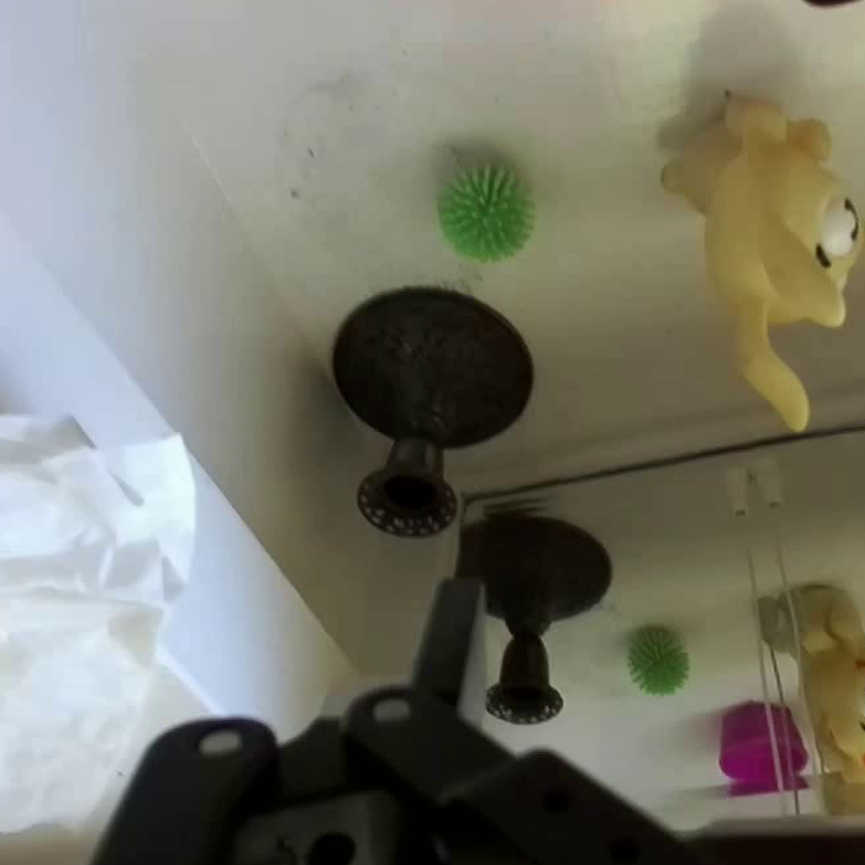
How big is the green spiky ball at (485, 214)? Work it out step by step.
Real size ≈ 3.5 cm
Edges: (485, 167), (485, 261)
Apparent size = 261 − 167 = 94 px
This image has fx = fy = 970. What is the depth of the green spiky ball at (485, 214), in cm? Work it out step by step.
Depth = focal length × real size / apparent size = 970 × 3.5 / 94 = 36.1 cm
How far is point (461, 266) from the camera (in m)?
0.40
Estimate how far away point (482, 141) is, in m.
0.36
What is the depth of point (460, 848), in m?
0.09
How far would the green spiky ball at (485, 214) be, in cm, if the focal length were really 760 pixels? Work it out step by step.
Depth = focal length × real size / apparent size = 760 × 3.5 / 94 = 28.3 cm
